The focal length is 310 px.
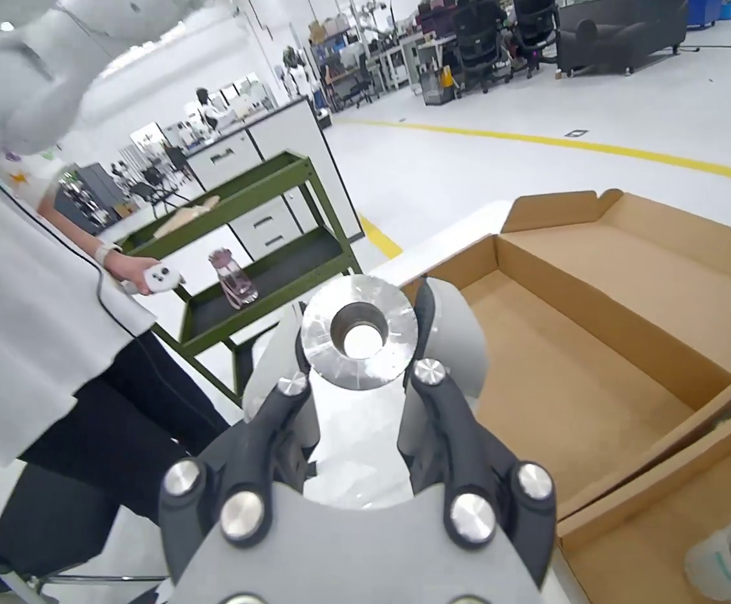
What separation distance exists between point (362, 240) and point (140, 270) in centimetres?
162.0

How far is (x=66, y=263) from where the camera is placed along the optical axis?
487 mm

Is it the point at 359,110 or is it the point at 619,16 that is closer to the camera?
the point at 619,16

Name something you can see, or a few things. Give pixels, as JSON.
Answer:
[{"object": "metal ring", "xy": [359, 334]}]

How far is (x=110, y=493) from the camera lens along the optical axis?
0.548m

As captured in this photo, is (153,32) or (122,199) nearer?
(153,32)

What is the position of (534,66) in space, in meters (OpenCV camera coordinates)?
(1.998, -2.806, 3.503)

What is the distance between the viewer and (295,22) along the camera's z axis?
5037 millimetres

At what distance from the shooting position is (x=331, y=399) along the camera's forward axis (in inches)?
17.68

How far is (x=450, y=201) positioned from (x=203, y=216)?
158.8cm

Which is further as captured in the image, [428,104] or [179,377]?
[428,104]

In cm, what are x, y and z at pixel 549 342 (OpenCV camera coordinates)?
(21.9, 5.0, 36.4)

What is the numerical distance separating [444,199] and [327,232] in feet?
3.538

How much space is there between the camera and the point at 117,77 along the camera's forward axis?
455.6 cm

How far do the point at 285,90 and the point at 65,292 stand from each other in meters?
6.226

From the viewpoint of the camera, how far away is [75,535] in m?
0.611

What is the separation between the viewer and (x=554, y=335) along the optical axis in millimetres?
366

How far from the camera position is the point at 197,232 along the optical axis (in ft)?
2.893
